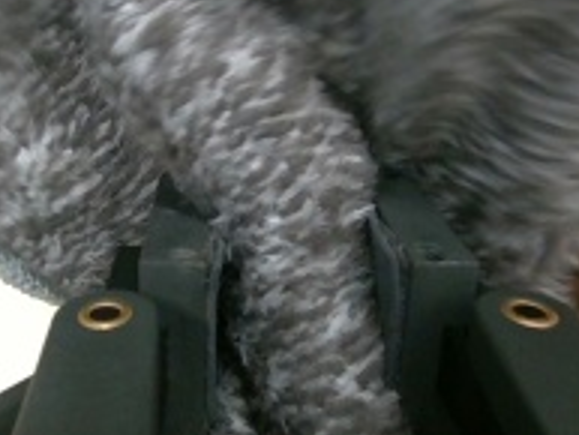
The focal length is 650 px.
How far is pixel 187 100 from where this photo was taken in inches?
3.19

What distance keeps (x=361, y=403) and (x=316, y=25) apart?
48 millimetres

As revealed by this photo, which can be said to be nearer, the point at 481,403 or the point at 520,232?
the point at 481,403

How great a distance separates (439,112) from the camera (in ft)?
0.289

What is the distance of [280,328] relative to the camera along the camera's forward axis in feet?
0.272

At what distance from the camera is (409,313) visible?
7.9 cm

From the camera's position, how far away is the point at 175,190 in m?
0.090

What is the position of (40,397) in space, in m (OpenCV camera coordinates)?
(-0.022, 0.016, 0.058)

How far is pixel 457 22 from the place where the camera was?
0.081 meters

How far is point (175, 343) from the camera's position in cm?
7.7

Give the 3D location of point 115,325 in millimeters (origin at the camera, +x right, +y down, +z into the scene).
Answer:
(-19, 11, 69)

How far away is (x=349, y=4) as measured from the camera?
3.28 inches

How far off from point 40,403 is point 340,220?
0.140 feet

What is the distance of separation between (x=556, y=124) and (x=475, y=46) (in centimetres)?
1.5

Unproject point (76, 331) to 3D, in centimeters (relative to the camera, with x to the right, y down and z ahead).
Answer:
(-2.2, 1.2, 6.7)

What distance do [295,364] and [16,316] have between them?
9.9 centimetres

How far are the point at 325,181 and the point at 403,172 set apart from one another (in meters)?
0.017

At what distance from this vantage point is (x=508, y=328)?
72 millimetres

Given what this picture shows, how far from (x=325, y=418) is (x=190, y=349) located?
19mm
